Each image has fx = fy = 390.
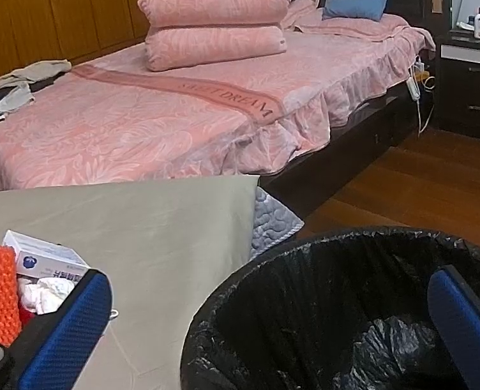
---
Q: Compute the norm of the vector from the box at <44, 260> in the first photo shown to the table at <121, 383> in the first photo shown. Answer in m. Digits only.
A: 0.172
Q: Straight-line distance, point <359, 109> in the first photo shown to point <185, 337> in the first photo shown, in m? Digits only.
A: 1.241
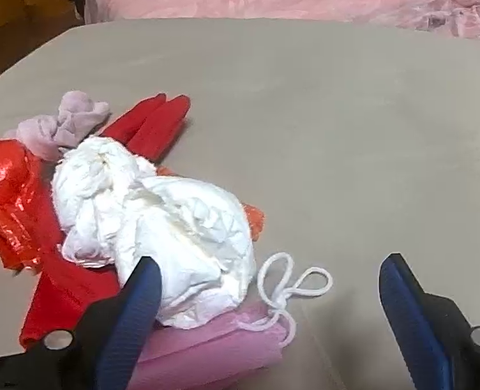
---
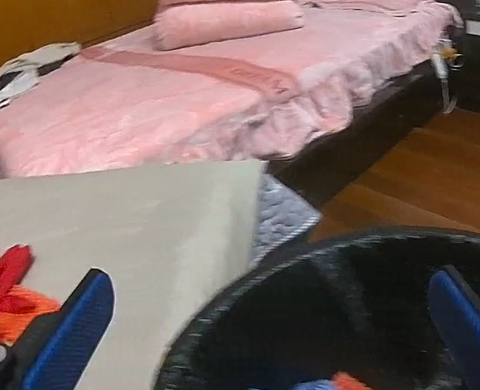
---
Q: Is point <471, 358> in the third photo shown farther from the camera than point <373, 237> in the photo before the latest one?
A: no
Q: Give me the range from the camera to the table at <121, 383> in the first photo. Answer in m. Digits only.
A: 0.336
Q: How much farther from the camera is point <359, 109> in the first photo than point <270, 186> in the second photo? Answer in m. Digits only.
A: 1.191
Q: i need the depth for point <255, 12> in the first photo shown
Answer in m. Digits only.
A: 1.434
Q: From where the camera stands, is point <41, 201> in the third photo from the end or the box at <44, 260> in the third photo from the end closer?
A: box at <44, 260> in the third photo from the end
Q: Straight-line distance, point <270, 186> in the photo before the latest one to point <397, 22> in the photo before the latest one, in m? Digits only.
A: 0.578
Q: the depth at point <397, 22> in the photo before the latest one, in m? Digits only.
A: 0.627
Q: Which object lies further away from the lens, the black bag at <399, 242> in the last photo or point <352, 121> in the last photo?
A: point <352, 121> in the last photo
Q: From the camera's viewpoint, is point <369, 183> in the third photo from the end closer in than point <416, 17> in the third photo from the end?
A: yes
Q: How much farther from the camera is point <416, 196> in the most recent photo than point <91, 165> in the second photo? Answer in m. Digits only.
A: 1.012
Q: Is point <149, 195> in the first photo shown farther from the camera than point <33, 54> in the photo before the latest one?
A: yes
